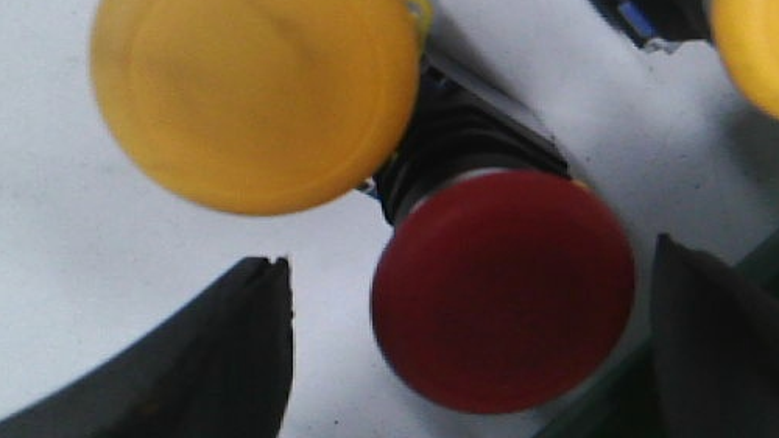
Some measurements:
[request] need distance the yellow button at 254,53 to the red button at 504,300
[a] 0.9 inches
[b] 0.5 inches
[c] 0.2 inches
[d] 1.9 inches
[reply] d
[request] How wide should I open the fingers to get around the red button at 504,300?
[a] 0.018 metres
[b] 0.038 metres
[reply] b
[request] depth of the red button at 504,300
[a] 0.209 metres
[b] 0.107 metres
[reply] b
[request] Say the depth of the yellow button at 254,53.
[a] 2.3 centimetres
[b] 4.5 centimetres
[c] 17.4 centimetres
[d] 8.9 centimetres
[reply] d
